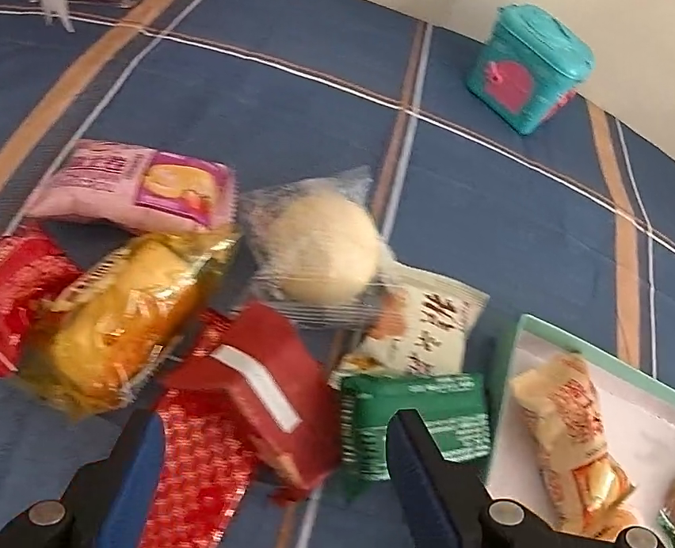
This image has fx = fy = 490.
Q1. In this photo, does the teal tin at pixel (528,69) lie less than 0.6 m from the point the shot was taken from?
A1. yes

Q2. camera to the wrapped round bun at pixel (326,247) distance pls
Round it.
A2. 0.22 m

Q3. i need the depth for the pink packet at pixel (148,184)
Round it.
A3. 0.22 m

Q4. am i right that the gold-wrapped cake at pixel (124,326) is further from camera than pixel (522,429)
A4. no

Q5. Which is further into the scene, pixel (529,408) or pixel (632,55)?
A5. pixel (632,55)

